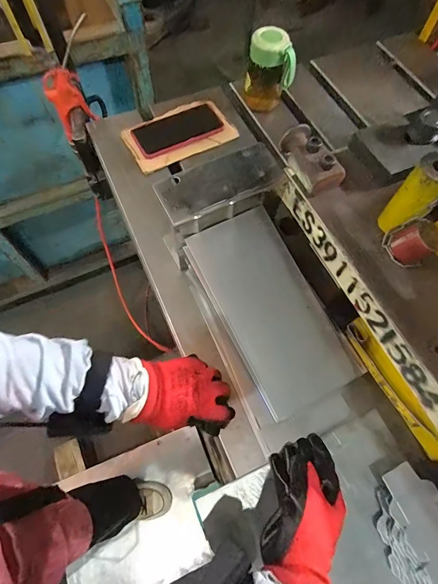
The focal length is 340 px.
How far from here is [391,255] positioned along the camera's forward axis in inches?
15.85

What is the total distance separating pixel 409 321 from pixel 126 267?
1369mm

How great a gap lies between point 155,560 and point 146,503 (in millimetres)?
166

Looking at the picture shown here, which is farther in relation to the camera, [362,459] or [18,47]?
[18,47]

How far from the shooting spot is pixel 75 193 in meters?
1.123

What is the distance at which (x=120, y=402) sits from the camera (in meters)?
0.369

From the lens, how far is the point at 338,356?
0.478 meters

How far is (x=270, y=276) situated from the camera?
49.8 cm

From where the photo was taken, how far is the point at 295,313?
0.502 metres

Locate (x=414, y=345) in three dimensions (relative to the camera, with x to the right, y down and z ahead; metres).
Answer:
(0.208, 0.057, 0.362)

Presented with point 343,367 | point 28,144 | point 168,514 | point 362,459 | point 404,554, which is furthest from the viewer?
point 168,514

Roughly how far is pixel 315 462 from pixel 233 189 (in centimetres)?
34.5

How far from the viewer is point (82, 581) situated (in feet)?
3.322

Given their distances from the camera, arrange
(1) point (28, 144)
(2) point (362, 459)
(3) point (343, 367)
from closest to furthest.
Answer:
(2) point (362, 459) < (3) point (343, 367) < (1) point (28, 144)

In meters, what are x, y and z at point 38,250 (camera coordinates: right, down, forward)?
(-0.732, -0.169, 1.382)

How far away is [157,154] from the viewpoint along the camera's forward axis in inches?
24.32

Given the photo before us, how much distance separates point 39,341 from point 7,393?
0.200 ft

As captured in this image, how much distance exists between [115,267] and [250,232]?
1.208m

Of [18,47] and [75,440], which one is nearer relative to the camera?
[18,47]

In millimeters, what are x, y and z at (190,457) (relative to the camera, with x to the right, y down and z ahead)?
(-99, 568, 1164)

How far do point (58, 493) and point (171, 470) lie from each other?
63.9 cm

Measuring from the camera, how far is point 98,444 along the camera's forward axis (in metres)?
1.157

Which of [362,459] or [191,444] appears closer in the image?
[362,459]
